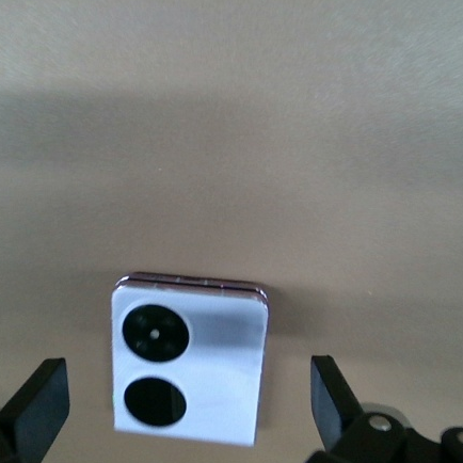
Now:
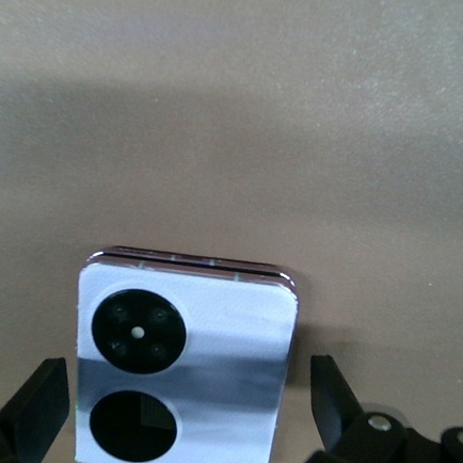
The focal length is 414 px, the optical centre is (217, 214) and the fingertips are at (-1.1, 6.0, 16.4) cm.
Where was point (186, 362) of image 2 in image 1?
[190, 355]
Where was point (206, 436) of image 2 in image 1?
[208, 408]
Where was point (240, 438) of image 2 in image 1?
[233, 410]
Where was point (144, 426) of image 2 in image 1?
[163, 400]
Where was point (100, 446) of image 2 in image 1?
[133, 416]
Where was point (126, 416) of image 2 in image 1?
[149, 394]
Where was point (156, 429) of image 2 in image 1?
[171, 403]
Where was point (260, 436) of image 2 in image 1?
[247, 408]
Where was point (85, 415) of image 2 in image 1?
[120, 394]
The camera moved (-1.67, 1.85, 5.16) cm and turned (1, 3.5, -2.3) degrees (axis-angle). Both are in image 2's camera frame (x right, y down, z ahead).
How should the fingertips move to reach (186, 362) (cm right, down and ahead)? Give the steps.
In image 1: (190, 355)
Lens distortion: small
Without the rotation = (190, 355) rotated by (-1, -3.5, 2.3) degrees = (158, 362)
Disparity in x = 158 - 186 = -28 px
Pixels from centre = 158 - 217 = -59 px
Depth = (focal length * move right - pixels from centre * move ahead) / disparity = (414 * (-1.67) - (-59) * 5.16) / (-28) = (-691.38 - (-304.44)) / (-28) = -386.94 / (-28) = 13.8 cm
Right of the camera = (x - centre x) * depth / focal length = (186 - 217) * 13.8 / 414 = -1.0 cm
Down from the camera = (y - centre y) * depth / focal length = (362 - 214) * 13.8 / 414 = 4.9 cm
From the fingertips = (right, down, depth) - fingertips = (-1.0, 4.9, 13.8) - (-1.1, 6.0, 16.4) = (0.1, -1.1, -2.6) cm
Would closing now pinch that exact spot? maybe
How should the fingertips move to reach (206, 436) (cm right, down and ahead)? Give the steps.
In image 1: (208, 408)
Lens distortion: small
Without the rotation = (208, 408) rotated by (-1, -3.5, 2.3) degrees = (174, 417)
Disparity in x = 174 - 206 = -32 px
Pixels from centre = 174 - 217 = -43 px
Depth = (focal length * move right - pixels from centre * move ahead) / disparity = (414 * (-1.67) - (-43) * 5.16) / (-32) = (-691.38 - (-221.88)) / (-32) = -469.5 / (-32) = 14.7 cm
Right of the camera = (x - centre x) * depth / focal length = (206 - 217) * 14.7 / 414 = -0.4 cm
Down from the camera = (y - centre y) * depth / focal length = (436 - 214) * 14.7 / 414 = 7.9 cm
From the fingertips = (right, down, depth) - fingertips = (-0.4, 7.9, 14.7) - (-1.1, 6.0, 16.4) = (0.7, 1.9, -1.7) cm
Would closing now pinch that exact spot? no
